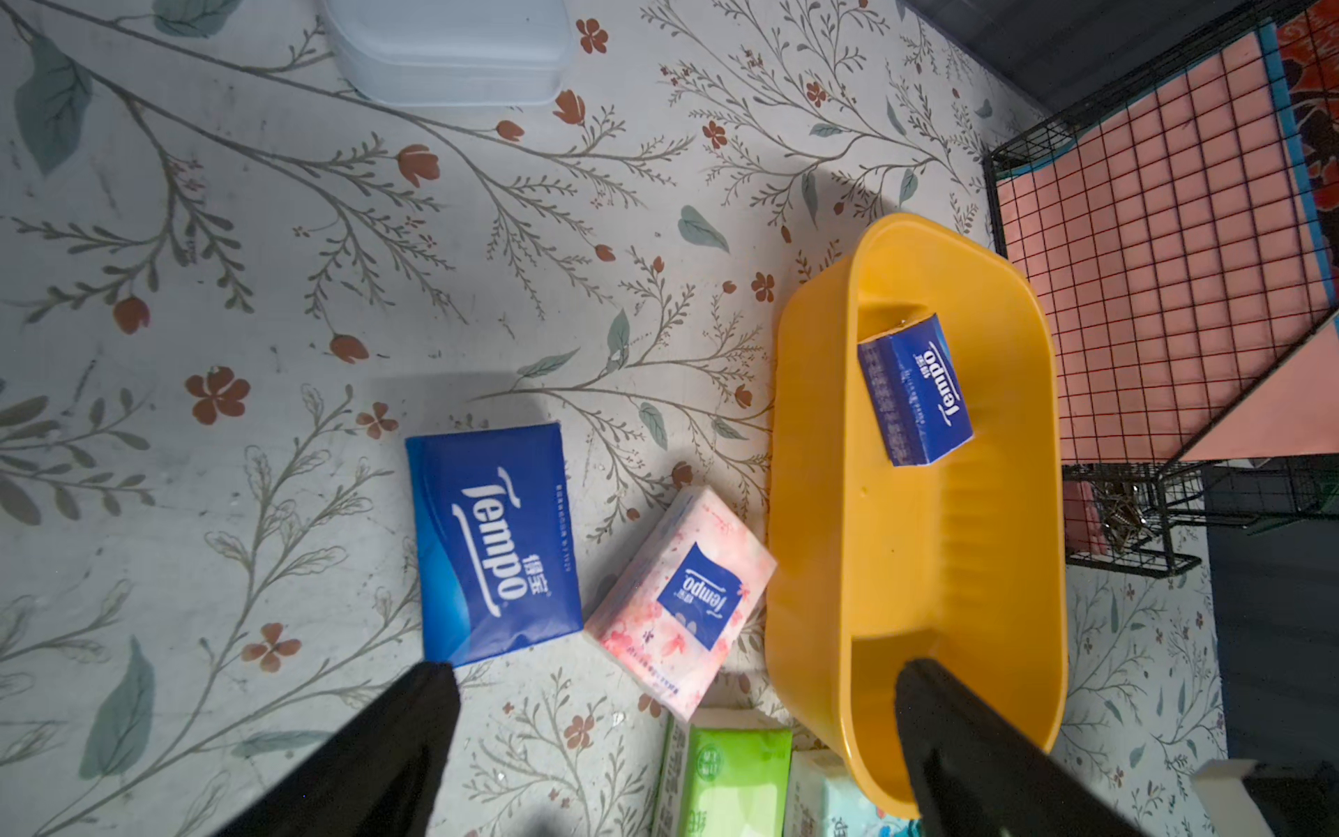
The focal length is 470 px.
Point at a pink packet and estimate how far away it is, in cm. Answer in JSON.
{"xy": [671, 614], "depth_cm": 18.7}
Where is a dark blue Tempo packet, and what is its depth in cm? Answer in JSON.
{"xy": [490, 480], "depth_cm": 16.2}
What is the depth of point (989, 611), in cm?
26.3
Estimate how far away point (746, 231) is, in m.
0.26
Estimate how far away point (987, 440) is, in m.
0.28
